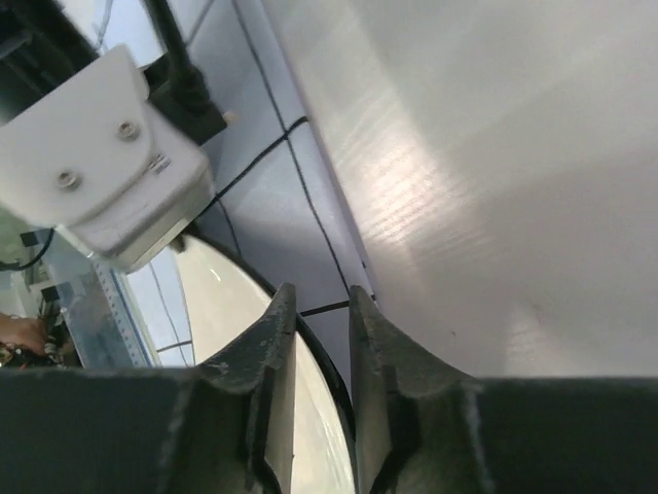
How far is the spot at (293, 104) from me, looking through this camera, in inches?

Estimated at 7.0 inches.

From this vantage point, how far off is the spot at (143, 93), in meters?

I'd say 0.108 meters.

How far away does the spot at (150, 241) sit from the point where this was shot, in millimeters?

Depth: 111 millimeters.

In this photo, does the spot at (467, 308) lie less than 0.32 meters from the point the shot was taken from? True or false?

True.

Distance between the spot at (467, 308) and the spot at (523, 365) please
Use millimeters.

~26 millimeters

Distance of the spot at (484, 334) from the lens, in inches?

It's about 5.6 inches away.

